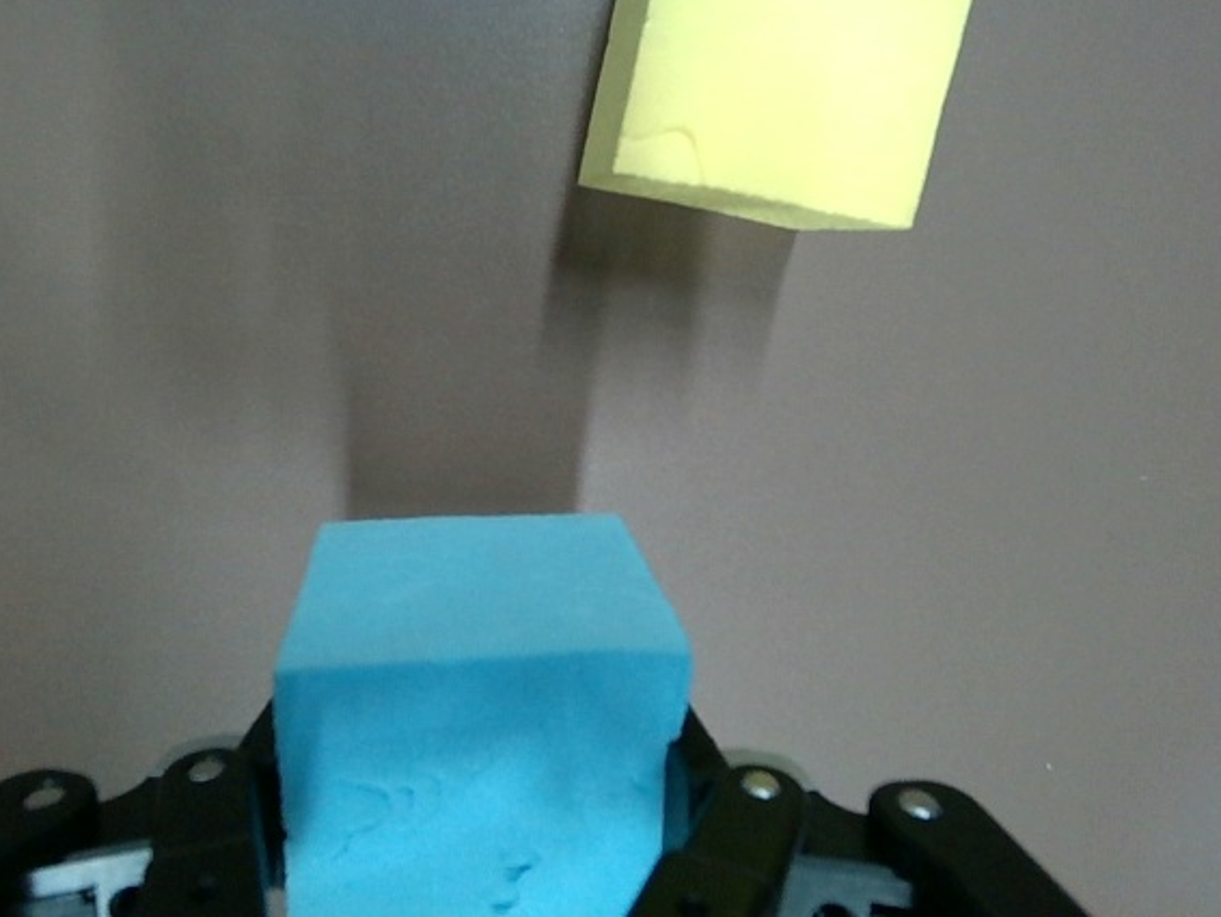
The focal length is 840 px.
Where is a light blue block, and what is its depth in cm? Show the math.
Pixel: (482, 678)
Opposite edges: (275, 716), (682, 716)
Size in the image = 682 - 275 = 407 px
Actual size: about 5.8 cm
Depth = focal length * actual size / size in the image = 840 * 5.8 / 407 = 12.0 cm
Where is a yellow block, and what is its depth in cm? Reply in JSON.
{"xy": [788, 22], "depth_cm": 15.1}
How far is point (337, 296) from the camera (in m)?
0.21
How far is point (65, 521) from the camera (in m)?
0.22
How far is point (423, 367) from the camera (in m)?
0.22
